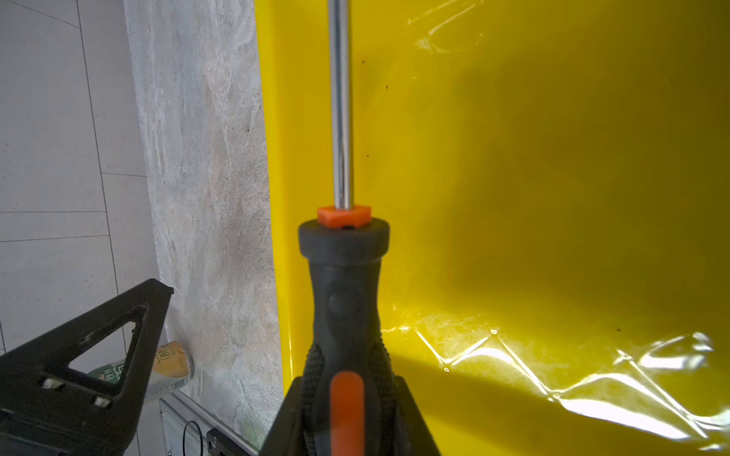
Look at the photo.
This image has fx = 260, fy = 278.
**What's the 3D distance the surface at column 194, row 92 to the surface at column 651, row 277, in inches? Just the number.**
17.1

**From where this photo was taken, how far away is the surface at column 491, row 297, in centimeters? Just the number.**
13.7

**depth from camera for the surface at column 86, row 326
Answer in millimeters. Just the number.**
142

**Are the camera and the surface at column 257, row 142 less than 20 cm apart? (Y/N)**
N.

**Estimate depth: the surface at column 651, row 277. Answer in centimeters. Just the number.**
10.3

